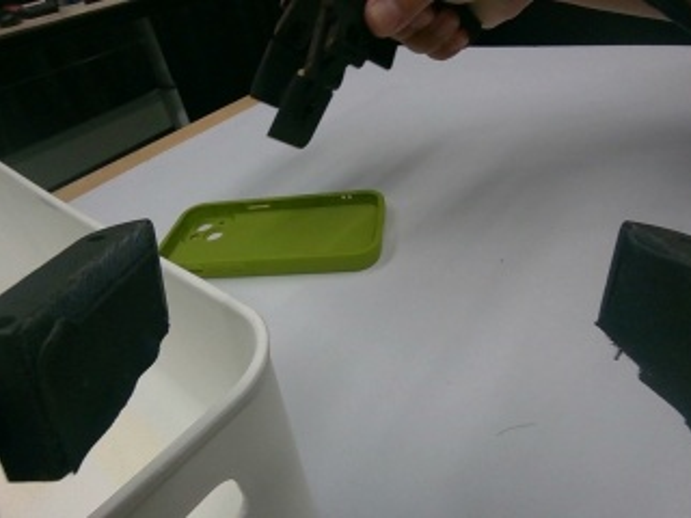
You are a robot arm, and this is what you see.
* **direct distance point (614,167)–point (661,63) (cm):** 23.5
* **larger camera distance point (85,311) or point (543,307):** point (543,307)
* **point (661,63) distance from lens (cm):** 47.1
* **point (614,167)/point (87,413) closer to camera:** point (87,413)
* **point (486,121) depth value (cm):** 43.0
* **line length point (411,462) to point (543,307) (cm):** 10.7
